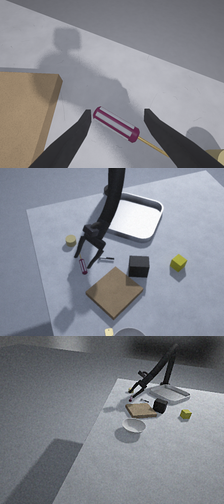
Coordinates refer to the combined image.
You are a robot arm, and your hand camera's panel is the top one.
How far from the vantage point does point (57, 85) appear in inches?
7.51

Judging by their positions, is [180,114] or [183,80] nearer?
[180,114]

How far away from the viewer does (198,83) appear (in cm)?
22.5

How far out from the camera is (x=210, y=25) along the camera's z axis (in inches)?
59.01

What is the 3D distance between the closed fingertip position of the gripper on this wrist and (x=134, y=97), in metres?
0.068

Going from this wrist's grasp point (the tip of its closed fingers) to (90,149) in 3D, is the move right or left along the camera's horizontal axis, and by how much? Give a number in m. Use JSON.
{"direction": "left", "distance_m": 0.037}

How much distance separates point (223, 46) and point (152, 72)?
1629mm

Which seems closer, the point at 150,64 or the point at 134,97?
the point at 134,97

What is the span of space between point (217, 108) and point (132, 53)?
0.184 metres

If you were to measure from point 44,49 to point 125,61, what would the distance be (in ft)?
0.584

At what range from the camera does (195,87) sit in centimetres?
22.0

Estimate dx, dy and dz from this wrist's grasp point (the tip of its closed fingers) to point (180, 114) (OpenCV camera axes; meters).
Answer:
(0.106, 0.011, 0.046)

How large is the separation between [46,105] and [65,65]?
9.6 centimetres

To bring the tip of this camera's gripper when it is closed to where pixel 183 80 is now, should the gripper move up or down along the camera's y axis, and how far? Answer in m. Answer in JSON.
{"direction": "up", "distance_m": 0.047}

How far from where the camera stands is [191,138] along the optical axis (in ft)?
0.572

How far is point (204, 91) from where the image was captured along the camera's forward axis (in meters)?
0.216

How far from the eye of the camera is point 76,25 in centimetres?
138.2

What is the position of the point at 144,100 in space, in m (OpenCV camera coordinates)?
(0.056, 0.028, 0.202)

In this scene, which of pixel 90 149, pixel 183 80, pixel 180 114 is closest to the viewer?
pixel 90 149

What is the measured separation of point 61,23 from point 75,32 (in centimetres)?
5.2

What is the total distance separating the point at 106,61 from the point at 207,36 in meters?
1.697

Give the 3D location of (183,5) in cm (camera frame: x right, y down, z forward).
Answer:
(107.7, -118.1, 174.1)

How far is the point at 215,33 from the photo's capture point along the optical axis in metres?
1.417

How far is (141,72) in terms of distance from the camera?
23.2 centimetres

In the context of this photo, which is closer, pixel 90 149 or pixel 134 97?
pixel 90 149

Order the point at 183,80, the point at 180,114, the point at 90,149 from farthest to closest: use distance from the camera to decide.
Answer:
the point at 183,80
the point at 180,114
the point at 90,149

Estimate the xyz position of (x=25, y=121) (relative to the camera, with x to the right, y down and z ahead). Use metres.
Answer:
(-0.114, 0.049, 0.154)
